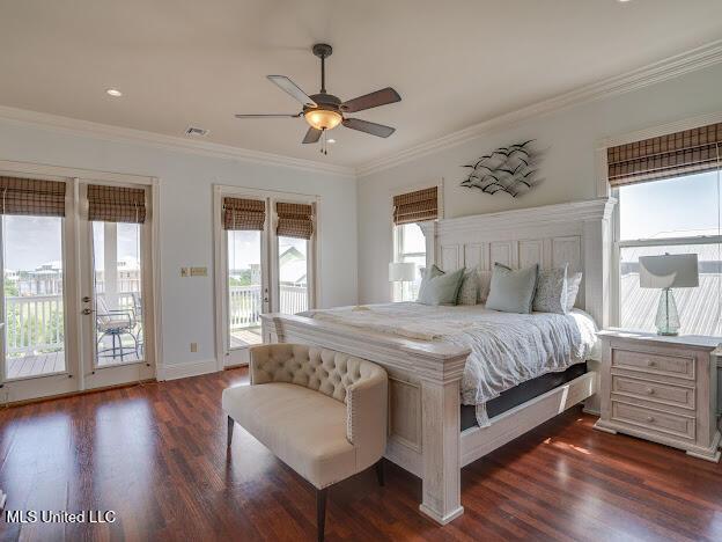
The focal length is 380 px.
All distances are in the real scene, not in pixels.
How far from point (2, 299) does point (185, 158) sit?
2.31 meters

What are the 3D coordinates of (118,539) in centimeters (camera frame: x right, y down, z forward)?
(-118, 131, 187)

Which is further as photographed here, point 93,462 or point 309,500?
point 93,462

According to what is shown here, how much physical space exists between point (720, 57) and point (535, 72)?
1218mm

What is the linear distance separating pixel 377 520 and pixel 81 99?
4.07 m

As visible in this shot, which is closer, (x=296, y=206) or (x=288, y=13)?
(x=288, y=13)

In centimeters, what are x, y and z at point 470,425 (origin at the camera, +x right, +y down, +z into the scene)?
(62, 88, 219)

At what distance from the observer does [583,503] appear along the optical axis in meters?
2.09

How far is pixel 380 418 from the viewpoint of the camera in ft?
6.77

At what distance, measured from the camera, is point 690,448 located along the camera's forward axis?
8.44 ft

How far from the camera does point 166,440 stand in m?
2.92

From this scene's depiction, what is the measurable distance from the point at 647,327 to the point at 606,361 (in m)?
0.62

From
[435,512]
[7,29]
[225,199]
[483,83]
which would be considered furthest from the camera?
[225,199]

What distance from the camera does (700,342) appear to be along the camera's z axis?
2.60 meters

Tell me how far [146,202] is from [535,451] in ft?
15.0

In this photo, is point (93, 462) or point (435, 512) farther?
point (93, 462)

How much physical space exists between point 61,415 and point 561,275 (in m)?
4.59

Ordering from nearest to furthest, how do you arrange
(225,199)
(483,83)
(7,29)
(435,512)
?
(435,512) < (7,29) < (483,83) < (225,199)

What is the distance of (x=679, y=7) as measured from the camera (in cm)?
232

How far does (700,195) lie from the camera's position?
2.95m

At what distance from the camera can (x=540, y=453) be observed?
265cm

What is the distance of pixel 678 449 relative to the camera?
8.64ft

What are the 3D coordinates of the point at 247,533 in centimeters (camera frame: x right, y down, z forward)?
(-56, 130, 190)
